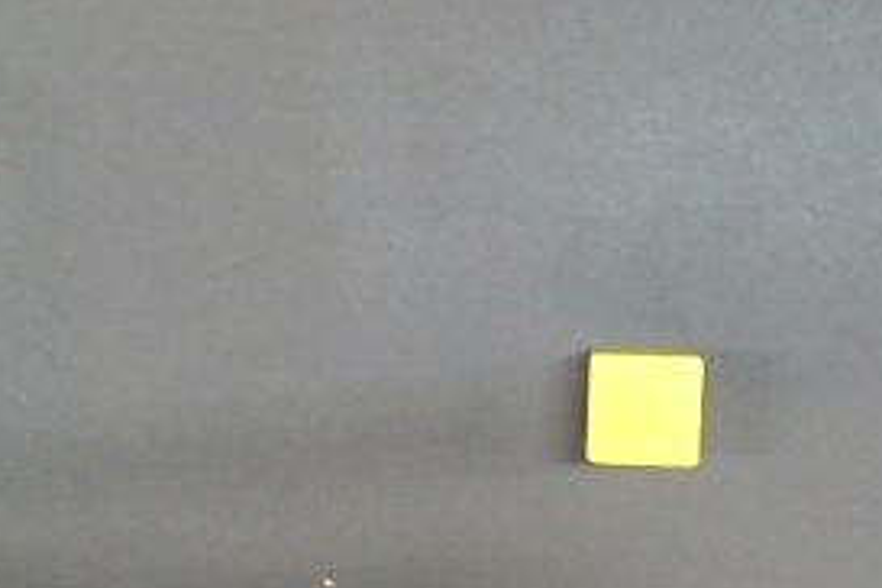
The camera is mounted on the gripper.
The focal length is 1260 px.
How wide do my fingers need to spread to hold the yellow block, in cm?
5.3 centimeters
how far away is the yellow block from the camera in this shot
Give it in cm.
54.6 centimeters
